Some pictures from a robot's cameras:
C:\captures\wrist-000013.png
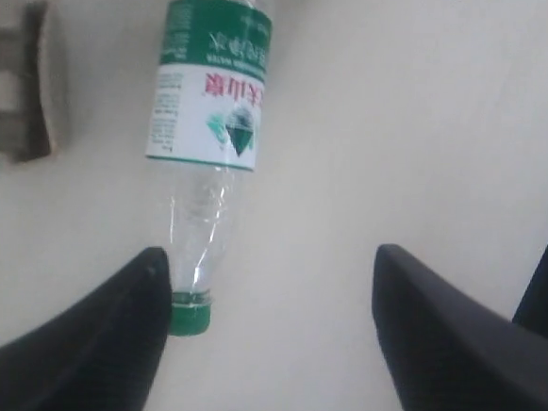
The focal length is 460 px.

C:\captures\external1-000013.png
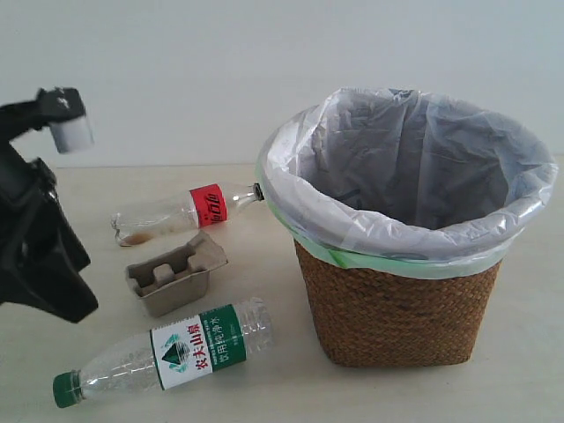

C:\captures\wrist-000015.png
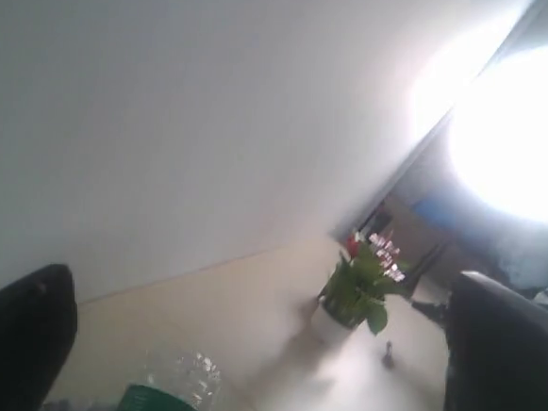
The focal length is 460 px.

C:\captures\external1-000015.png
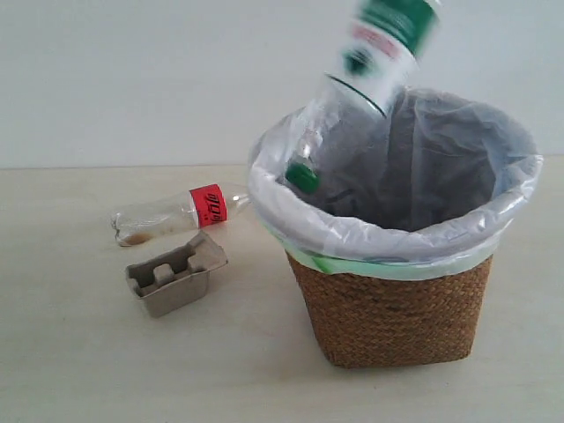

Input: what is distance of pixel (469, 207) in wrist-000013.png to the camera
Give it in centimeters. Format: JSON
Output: {"value_cm": 33.5}
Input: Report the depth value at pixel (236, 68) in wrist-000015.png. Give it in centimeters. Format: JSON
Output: {"value_cm": 68.0}
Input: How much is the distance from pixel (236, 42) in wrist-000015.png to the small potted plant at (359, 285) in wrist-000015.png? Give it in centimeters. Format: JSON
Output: {"value_cm": 73.8}
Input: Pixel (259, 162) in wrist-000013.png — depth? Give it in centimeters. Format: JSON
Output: {"value_cm": 31.7}
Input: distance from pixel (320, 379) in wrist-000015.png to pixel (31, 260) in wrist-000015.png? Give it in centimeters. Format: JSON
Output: {"value_cm": 66.0}
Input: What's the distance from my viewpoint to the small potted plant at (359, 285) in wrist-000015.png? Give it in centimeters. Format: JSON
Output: {"value_cm": 118.2}
